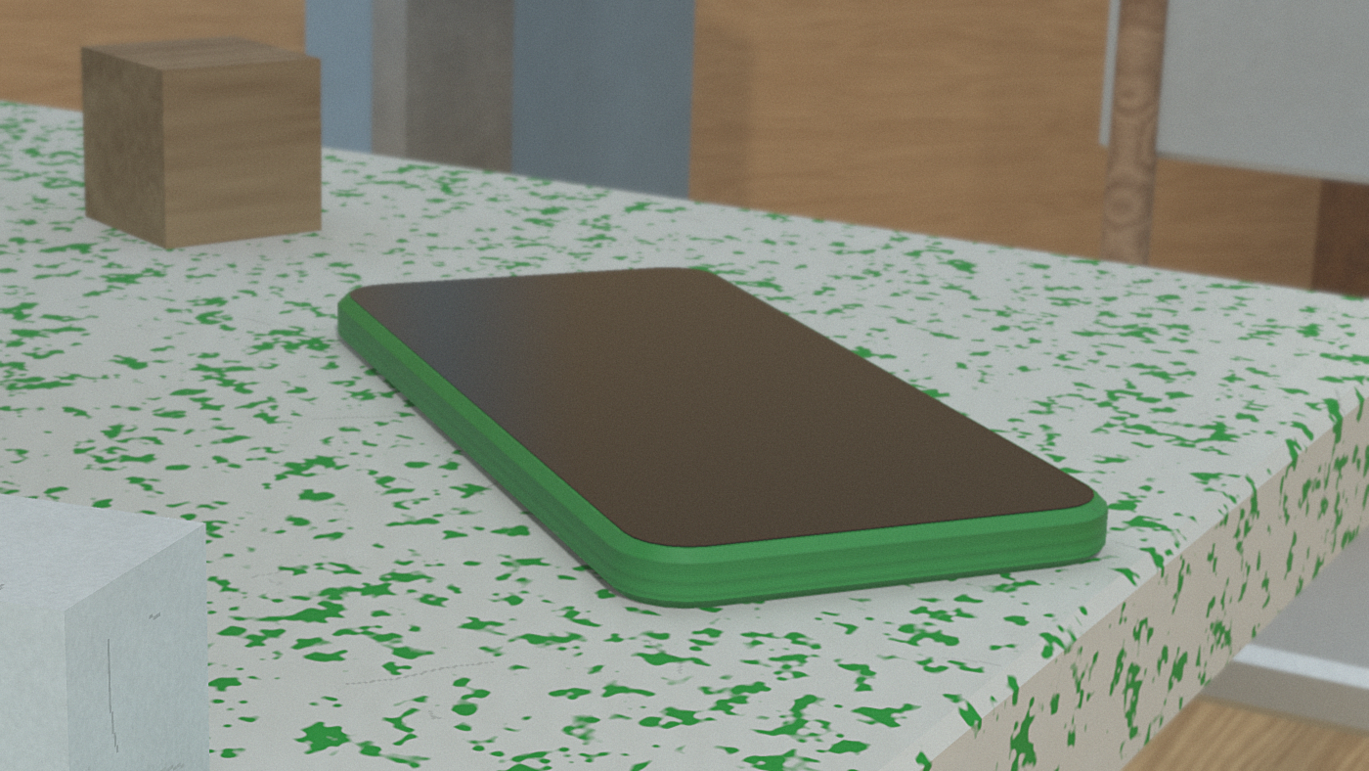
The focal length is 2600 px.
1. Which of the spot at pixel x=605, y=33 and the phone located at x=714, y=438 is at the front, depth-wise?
the phone located at x=714, y=438
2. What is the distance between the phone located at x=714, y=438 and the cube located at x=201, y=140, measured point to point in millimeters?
about 180 mm
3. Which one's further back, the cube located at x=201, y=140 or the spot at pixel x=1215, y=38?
the spot at pixel x=1215, y=38
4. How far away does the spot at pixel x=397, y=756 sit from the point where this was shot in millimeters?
about 282 mm
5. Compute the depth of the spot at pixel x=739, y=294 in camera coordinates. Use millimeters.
about 458 mm
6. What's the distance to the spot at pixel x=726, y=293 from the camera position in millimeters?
about 459 mm
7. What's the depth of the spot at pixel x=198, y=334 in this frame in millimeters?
about 451 mm
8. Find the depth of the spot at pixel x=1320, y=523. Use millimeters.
about 430 mm
